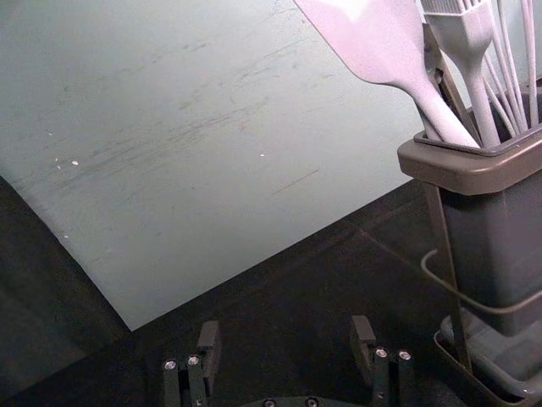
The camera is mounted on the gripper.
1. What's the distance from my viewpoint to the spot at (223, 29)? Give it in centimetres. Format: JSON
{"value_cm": 60.7}
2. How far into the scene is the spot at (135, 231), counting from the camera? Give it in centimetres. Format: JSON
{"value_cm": 66.9}
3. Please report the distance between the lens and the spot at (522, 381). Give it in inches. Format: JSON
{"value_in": 8.1}
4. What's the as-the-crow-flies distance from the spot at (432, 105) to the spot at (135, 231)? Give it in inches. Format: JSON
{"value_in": 24.5}
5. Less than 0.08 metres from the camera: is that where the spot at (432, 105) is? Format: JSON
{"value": false}
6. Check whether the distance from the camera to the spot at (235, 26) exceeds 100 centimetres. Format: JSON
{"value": false}
